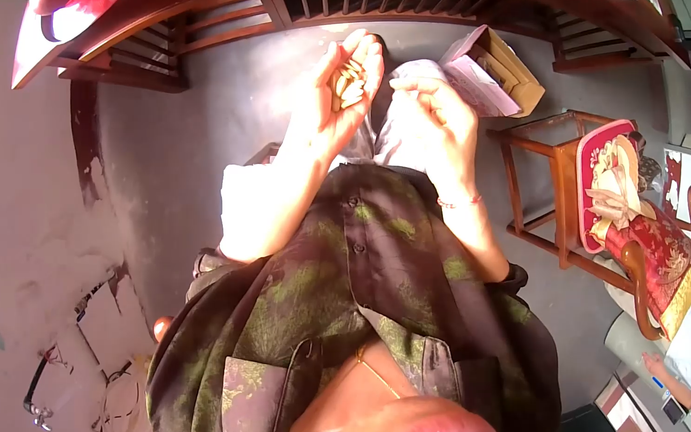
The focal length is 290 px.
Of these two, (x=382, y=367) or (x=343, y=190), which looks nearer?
(x=382, y=367)

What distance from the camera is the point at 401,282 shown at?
26.2cm

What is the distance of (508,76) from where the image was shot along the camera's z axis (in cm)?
77.7

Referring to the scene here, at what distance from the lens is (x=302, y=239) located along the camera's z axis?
11.97 inches

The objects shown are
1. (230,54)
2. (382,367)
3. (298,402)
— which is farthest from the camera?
(230,54)

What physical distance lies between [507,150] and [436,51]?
0.449 meters

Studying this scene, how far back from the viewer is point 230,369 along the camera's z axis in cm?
18.0

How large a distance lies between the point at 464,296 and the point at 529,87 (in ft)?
2.733

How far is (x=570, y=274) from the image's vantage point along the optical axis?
1147 mm

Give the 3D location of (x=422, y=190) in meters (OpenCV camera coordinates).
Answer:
(0.103, -0.035, 0.376)

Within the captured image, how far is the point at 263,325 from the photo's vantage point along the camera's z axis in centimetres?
22.6

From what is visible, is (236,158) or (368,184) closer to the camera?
(368,184)

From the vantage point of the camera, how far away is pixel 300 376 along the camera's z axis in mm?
169

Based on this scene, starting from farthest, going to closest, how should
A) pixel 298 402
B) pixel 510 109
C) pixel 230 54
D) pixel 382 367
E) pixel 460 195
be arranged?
pixel 230 54 > pixel 510 109 > pixel 460 195 > pixel 382 367 > pixel 298 402

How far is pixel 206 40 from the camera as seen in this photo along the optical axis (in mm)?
817

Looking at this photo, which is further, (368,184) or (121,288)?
(121,288)

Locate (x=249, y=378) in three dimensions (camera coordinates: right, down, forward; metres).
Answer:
(-0.067, 0.112, 0.167)

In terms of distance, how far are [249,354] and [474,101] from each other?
99.9cm

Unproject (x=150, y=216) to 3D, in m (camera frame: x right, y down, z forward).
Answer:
(-0.817, -0.006, 1.002)

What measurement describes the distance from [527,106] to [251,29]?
95.9 centimetres

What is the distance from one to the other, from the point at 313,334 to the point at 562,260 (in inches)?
34.56

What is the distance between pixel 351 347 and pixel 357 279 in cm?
7.3

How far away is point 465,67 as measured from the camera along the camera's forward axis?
69.9cm
